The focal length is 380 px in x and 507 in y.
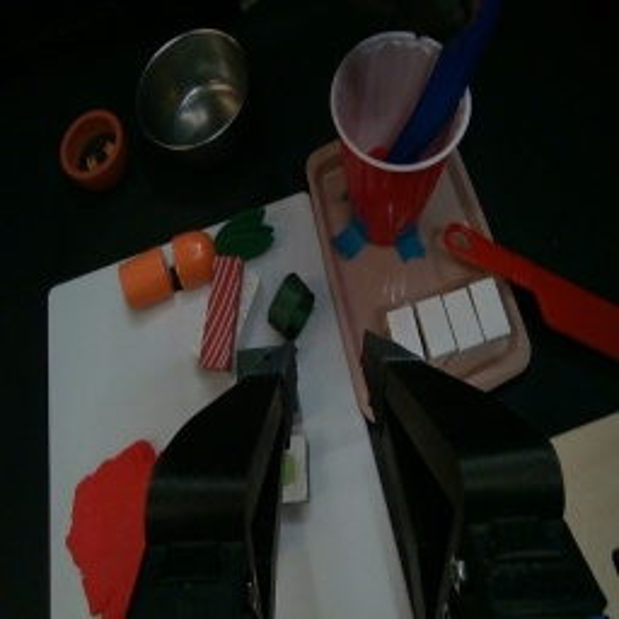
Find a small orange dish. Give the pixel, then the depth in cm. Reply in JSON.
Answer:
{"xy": [100, 148], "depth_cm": 39.8}

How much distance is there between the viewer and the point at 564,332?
30.0 centimetres

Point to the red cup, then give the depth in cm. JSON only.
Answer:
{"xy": [395, 124], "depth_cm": 32.5}

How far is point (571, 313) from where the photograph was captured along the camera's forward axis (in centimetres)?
30.4

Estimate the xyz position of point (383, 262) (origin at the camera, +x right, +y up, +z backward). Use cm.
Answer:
(6.4, 3.1, -34.4)

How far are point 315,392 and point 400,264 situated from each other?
0.115 meters

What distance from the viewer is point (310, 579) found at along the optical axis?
273 mm

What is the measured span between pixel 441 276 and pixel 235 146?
21.9 cm

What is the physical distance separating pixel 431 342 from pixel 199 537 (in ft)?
0.795

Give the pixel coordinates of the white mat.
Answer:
(182,414)

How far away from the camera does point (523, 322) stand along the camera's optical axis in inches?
12.55

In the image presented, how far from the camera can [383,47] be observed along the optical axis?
0.284m

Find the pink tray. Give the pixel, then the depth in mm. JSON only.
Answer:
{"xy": [460, 366], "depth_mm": 307}

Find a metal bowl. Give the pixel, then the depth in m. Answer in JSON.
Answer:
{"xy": [194, 85], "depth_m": 0.407}

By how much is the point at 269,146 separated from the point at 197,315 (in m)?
0.154

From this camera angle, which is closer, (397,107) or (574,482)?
(574,482)

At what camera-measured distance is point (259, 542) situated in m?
0.103

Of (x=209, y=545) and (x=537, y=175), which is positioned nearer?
(x=209, y=545)

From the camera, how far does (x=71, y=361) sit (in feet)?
1.115

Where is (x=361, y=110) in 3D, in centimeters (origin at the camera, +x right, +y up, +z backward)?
(4.1, 12.2, -31.2)

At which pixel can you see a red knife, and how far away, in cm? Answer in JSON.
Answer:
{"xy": [518, 274], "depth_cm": 31.5}

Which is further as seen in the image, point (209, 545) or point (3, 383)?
point (3, 383)

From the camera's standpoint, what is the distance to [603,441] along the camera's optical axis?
196 millimetres
